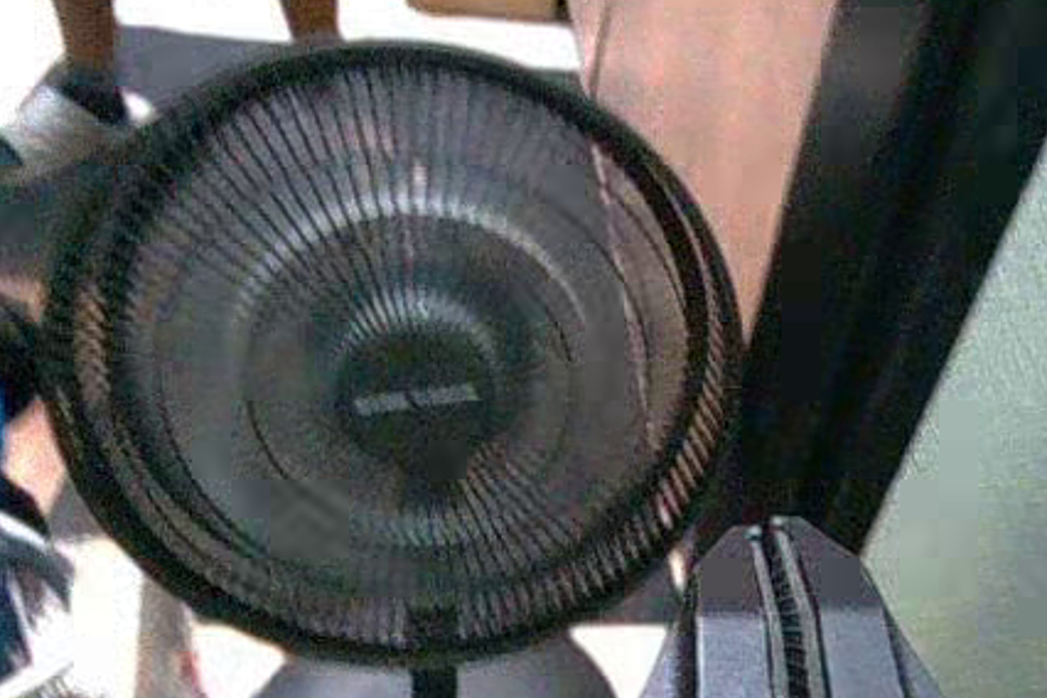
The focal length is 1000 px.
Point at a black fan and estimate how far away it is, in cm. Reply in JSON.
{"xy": [384, 352], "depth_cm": 49.5}
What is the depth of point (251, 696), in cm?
85.8
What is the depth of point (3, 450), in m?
0.410
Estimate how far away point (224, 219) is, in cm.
45.8
